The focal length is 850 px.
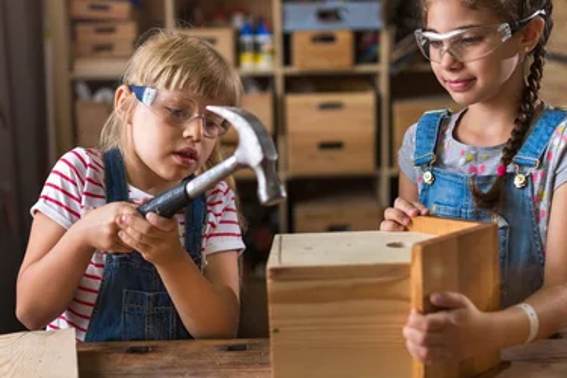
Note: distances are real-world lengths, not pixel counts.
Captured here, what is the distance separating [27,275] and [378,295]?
29.0 inches

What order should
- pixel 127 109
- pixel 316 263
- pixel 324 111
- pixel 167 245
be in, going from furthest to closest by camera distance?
pixel 324 111 > pixel 127 109 > pixel 167 245 > pixel 316 263

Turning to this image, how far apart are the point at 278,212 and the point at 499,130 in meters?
2.92

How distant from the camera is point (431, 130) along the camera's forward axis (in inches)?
74.3

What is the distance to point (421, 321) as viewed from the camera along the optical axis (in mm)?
1201

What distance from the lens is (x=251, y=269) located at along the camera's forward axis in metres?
4.67

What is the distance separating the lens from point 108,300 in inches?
69.5

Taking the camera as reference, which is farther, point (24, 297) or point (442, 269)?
point (24, 297)

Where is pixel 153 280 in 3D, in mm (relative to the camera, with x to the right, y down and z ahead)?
(-274, 193, 1797)

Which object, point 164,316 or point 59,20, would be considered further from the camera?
point 59,20

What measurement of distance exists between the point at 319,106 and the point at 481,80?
2.74 m

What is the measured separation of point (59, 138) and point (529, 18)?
3343 millimetres

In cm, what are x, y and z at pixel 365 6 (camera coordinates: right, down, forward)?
(42, -93, 430)

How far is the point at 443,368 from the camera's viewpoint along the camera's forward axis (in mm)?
1237

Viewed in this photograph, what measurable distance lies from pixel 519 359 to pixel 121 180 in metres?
0.90

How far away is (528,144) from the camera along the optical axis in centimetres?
169

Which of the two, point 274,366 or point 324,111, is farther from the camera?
point 324,111

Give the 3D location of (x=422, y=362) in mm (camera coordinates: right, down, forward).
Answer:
(199, 248, 1204)

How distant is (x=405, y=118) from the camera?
4.38 metres

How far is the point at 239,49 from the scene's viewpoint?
14.8 feet

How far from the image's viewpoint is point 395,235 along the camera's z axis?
1.39 m

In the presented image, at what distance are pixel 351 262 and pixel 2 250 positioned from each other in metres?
3.14

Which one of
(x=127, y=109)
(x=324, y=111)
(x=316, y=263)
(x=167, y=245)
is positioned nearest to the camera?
(x=316, y=263)
